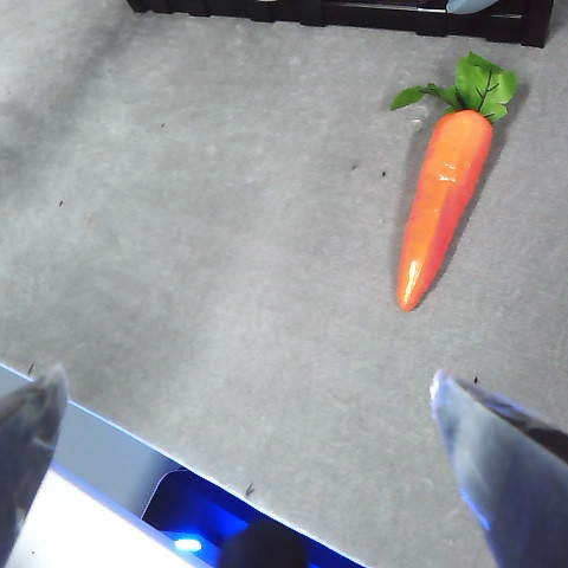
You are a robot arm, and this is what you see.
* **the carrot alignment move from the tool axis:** 6.3 inches to the right, then 2.5 inches up
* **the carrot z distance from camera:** 14.7 inches
